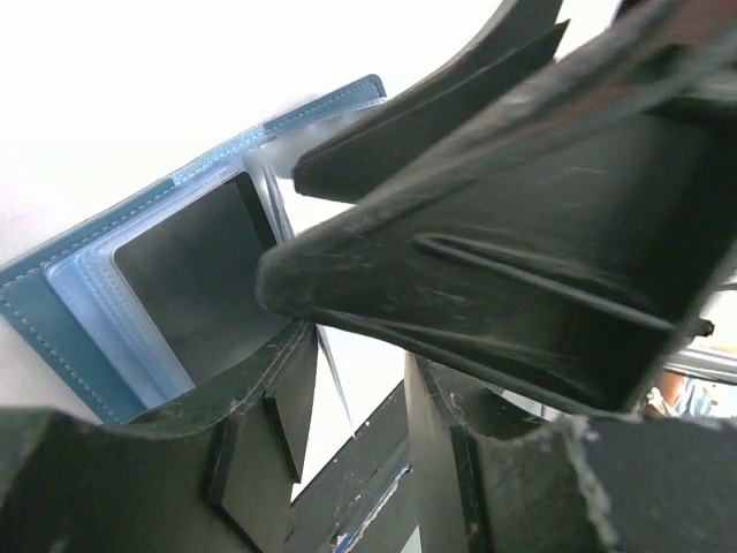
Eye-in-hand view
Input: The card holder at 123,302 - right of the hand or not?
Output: no
